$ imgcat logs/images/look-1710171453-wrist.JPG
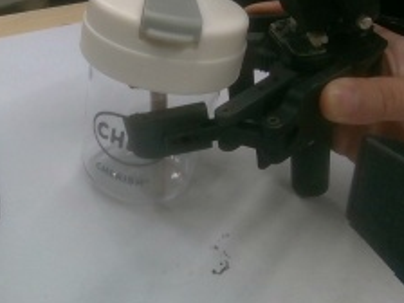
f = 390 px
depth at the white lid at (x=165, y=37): 0.16 m
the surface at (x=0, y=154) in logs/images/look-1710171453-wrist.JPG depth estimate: 0.24 m
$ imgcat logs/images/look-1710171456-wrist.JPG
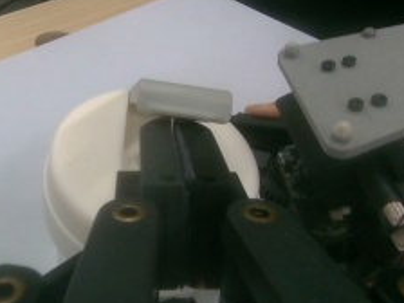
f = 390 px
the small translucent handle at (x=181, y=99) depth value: 0.11 m
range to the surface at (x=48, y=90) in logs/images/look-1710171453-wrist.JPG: 0.31 m
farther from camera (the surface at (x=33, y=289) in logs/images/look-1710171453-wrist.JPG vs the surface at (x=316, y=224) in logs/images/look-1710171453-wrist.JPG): The surface at (x=316, y=224) in logs/images/look-1710171453-wrist.JPG
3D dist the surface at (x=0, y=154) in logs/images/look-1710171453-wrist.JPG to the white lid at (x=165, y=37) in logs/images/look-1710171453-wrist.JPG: 0.15 m
